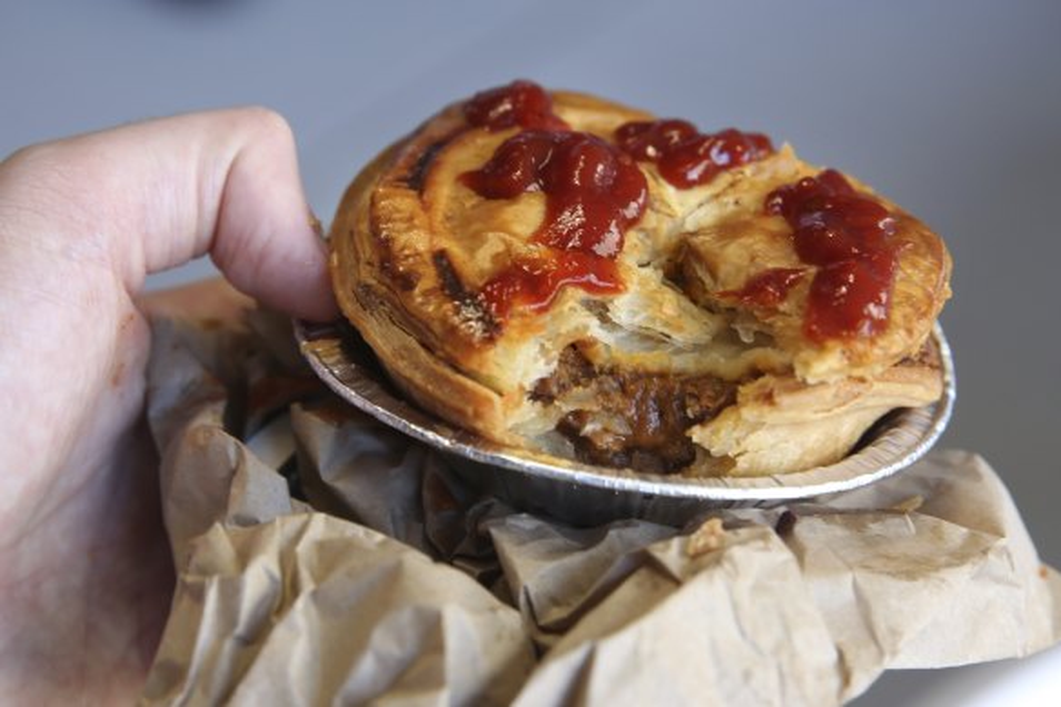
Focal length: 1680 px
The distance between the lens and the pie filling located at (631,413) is 30.1 cm.
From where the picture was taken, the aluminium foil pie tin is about 28.2 cm away.
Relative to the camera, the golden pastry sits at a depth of 29.9 cm.
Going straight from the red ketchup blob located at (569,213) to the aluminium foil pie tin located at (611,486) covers 5.2 cm.
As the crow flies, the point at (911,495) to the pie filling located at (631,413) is 6.4 cm.
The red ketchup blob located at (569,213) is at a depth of 30.2 cm.
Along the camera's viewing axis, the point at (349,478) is 31.6 cm out.
